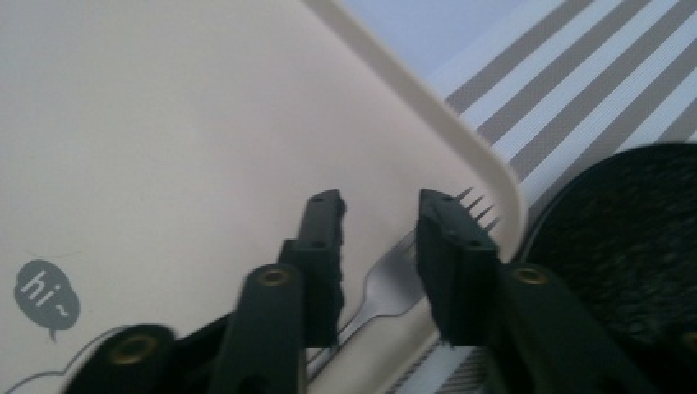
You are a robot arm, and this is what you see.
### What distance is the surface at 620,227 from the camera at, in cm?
Approx. 16.0 cm

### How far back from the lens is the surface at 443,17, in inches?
Approx. 8.3 in

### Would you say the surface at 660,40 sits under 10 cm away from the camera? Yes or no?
No

